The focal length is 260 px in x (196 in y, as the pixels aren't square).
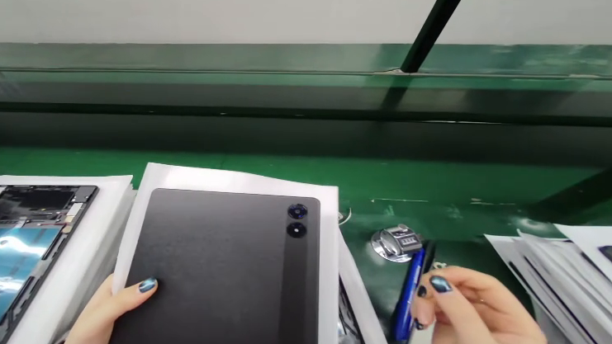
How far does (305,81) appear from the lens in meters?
0.85

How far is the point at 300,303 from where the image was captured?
0.680ft

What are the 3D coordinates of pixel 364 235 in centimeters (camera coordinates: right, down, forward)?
(8.0, 12.2, 41.4)

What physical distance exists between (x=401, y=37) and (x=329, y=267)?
90.01 inches

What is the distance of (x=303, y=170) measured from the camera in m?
0.50

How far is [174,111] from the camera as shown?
23.82 inches

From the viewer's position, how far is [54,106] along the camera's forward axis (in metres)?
0.58

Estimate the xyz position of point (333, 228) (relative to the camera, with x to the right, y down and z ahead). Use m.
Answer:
(0.023, 0.071, 0.261)

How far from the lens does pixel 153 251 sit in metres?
0.21

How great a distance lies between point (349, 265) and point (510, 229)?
27.8 centimetres

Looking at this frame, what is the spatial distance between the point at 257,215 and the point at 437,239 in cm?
31.4

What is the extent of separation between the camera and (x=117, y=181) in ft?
0.96

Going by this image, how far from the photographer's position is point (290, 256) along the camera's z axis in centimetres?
21.6

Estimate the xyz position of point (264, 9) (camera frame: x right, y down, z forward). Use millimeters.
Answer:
(-297, -1576, 1723)

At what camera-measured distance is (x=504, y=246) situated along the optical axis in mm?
411
